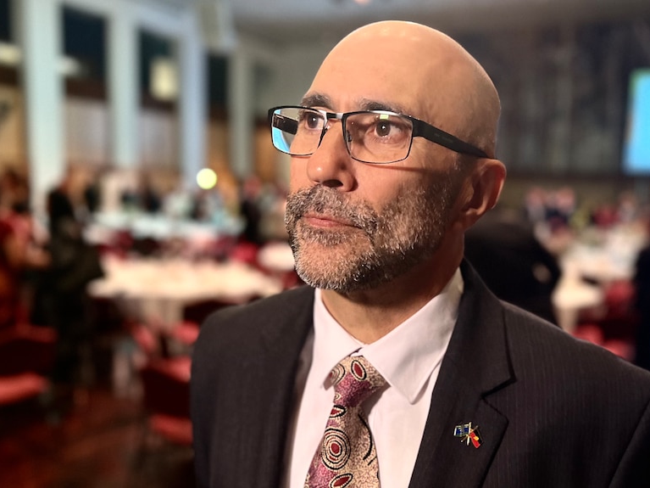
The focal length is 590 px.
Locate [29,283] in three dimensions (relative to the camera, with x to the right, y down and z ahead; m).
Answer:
(-3.35, 0.44, 6.70)

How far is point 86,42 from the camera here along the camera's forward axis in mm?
12225

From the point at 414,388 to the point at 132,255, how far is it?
602cm

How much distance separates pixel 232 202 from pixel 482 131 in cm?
1263

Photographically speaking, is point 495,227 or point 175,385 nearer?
point 495,227

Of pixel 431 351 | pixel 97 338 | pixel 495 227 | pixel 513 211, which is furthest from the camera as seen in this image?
pixel 513 211

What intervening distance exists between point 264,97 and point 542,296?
15.4 m

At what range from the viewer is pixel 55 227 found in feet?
15.9

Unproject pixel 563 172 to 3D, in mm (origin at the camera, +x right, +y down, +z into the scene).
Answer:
(6252, -1862, 15200)

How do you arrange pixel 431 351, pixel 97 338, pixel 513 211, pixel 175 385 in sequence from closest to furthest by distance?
pixel 431 351
pixel 175 385
pixel 97 338
pixel 513 211

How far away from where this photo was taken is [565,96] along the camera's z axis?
14665 millimetres

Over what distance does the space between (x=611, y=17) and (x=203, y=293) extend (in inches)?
517

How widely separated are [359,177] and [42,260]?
15.1 feet

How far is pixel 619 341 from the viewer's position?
4209 millimetres

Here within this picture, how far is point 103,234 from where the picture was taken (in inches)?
370

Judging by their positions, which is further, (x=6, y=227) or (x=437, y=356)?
(x=6, y=227)

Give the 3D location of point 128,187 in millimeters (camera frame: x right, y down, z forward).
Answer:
(-4049, -1170, 12152)

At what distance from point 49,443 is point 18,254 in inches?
53.1

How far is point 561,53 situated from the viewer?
1450 centimetres

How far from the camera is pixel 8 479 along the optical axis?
3.55 meters

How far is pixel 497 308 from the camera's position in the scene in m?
1.05

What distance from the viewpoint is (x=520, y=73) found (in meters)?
14.8

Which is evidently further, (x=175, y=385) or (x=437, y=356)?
(x=175, y=385)
